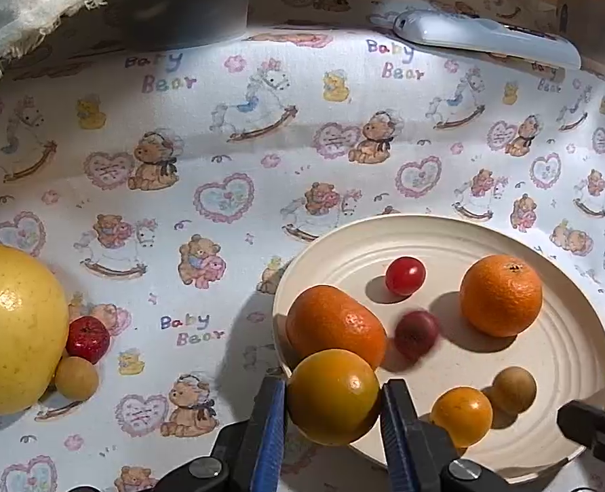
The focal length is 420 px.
what depth is the small brown fruit at pixel 75,377 at
Roughly is fine. Answer: 7 inches
Where along the depth axis is the cream plate at pixel 562,366, counting from the camera? Roughly is fine. Answer: 8 inches
Quick one: depth of the bear-print cloth at pixel 209,210? Roughly is fine. Answer: 10 inches
need distance the small brown fruit at pixel 75,377 to the bear-print cloth at pixel 209,210
Roughly is fine. Answer: 5 inches
